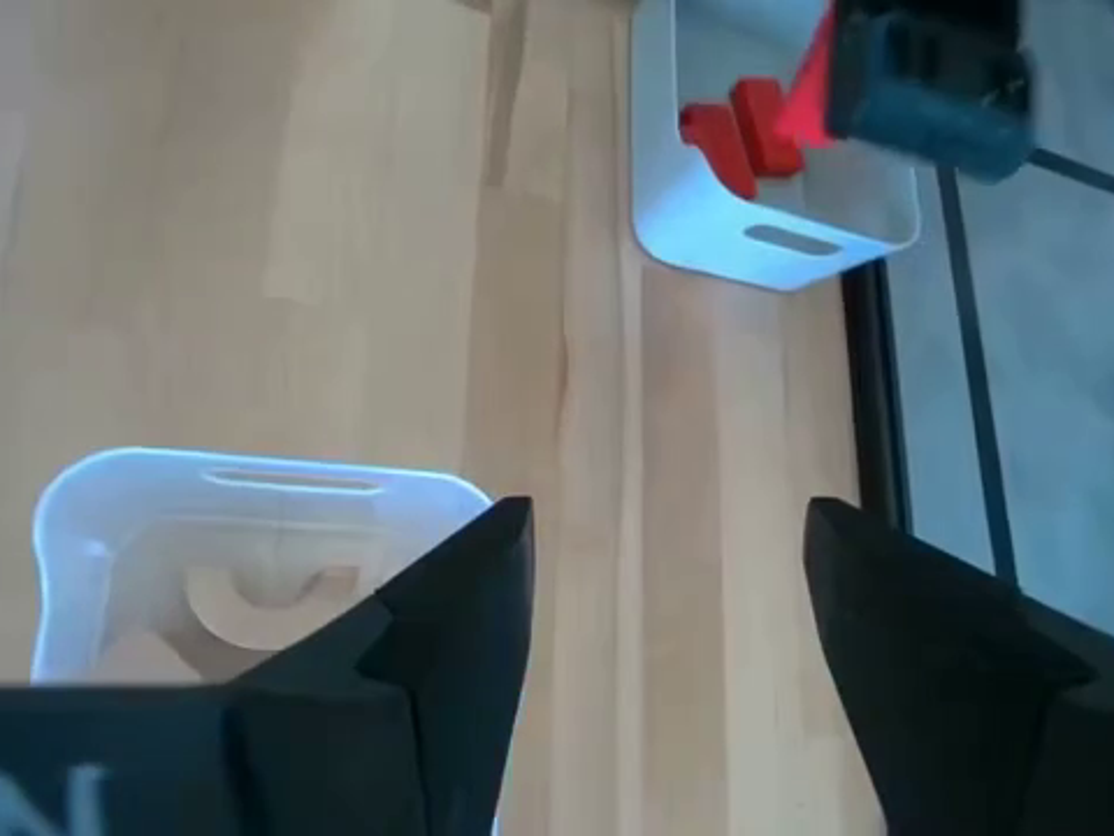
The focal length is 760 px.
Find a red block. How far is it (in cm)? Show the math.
Pixel: (776, 159)
Opposite edges: (750, 77), (780, 174)
Apparent span = √((780 - 750)² + (174 - 77)²) = 102 px
Actual span ≈ 6.5 cm
Depth = focal length · actual span / apparent span = 760 · 6.5 / 102 = 48.4 cm
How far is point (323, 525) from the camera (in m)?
0.31
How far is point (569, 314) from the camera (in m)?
0.39
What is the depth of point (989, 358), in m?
1.76
